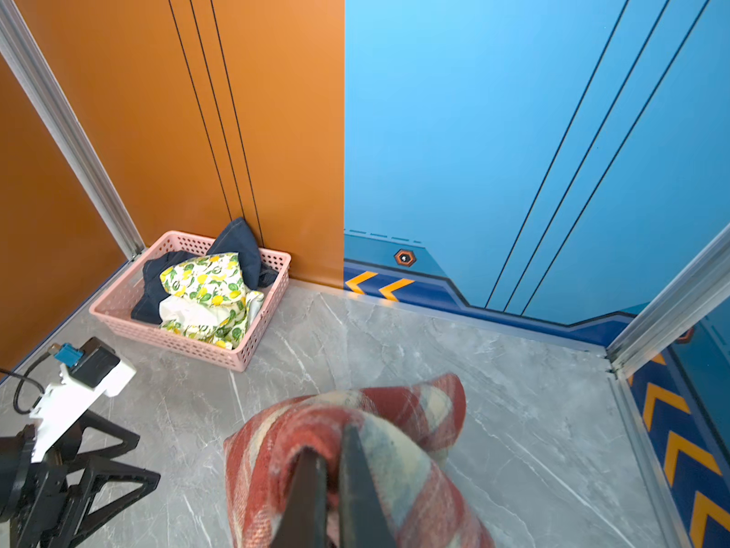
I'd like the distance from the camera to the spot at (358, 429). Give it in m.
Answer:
0.092m
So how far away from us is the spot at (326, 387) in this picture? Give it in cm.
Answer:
57.6cm
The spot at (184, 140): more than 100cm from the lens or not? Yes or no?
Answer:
No
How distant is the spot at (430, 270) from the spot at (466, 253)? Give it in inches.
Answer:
3.2in
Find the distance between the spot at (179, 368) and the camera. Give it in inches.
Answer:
22.7in
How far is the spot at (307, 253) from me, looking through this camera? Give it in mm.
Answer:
714mm
